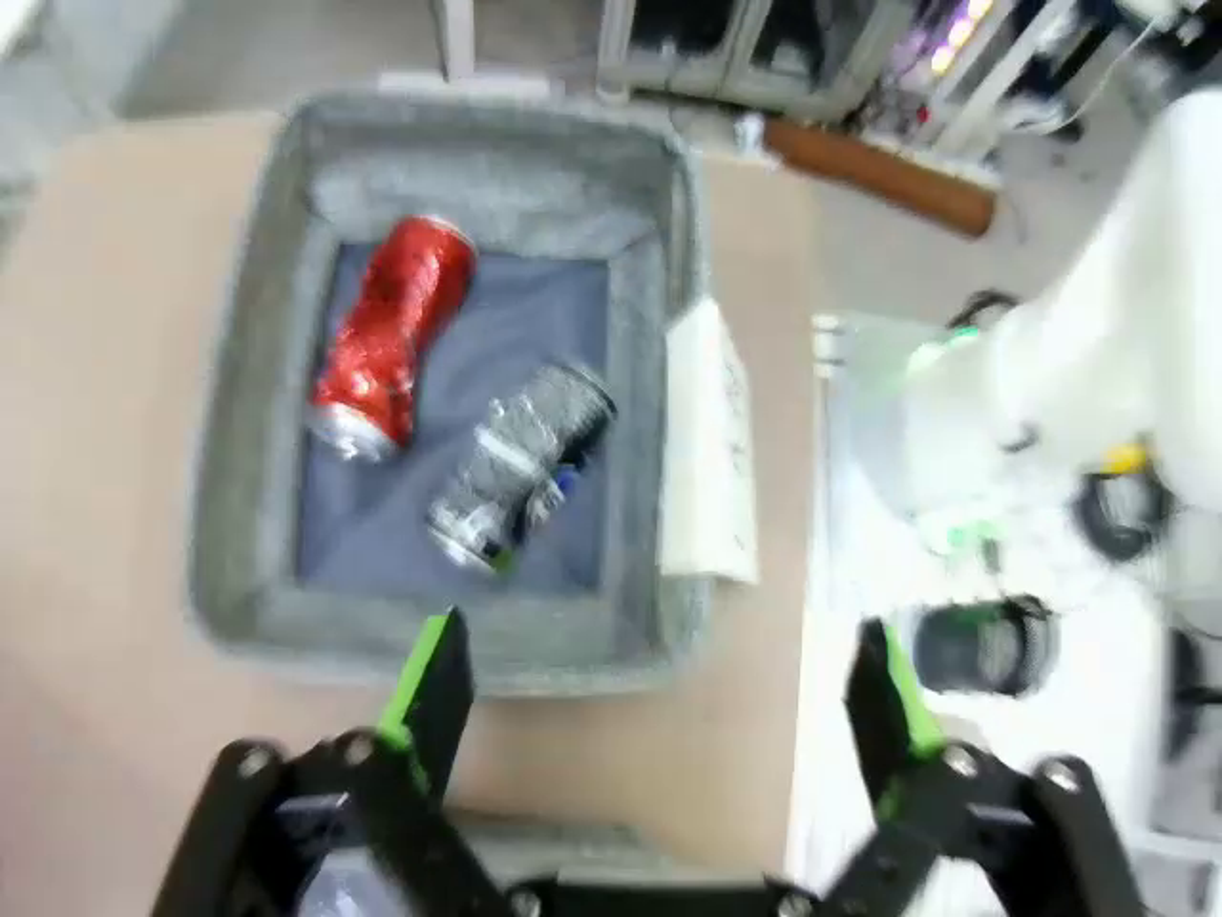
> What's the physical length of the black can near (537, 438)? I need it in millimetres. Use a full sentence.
The real-world length of the black can near (537, 438) comes to approximately 111 mm.
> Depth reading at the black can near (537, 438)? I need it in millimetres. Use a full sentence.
From the lens, the black can near (537, 438) is about 332 mm away.
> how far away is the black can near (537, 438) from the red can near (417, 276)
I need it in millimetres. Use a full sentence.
Measured point to point, the red can near (417, 276) and the black can near (537, 438) are 107 mm apart.
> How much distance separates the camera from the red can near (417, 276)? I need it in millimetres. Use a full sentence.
The camera is separated from the red can near (417, 276) by 339 mm.
